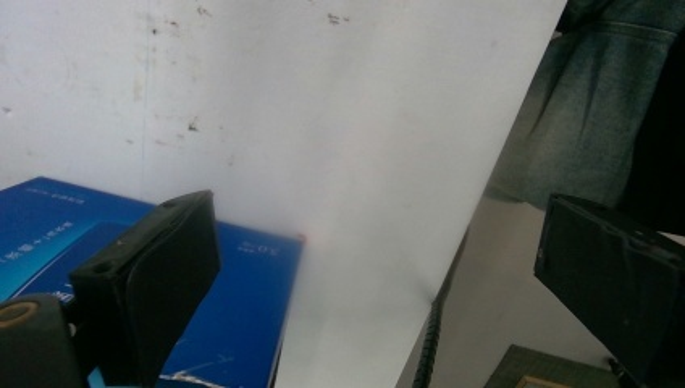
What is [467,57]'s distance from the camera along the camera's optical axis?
27.0 cm

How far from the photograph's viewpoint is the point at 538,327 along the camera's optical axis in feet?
3.96

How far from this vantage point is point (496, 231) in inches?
41.33

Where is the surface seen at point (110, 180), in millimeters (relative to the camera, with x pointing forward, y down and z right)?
(314, -13, -209)

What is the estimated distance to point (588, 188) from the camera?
416 millimetres

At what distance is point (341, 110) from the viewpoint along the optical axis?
0.943 feet

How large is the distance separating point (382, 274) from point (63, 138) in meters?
0.31

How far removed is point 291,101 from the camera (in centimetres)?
28.5

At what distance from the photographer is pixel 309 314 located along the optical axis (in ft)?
1.21

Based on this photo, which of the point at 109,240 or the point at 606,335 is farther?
the point at 109,240

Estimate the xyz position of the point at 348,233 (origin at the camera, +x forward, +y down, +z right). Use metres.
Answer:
(0.330, 0.037, 0.005)

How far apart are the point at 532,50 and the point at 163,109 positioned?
0.30 m

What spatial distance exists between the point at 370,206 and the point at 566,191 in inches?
10.48

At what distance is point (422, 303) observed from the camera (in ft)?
1.18

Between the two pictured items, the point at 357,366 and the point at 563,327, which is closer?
the point at 357,366

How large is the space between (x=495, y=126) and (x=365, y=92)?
0.365 feet

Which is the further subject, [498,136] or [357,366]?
[357,366]
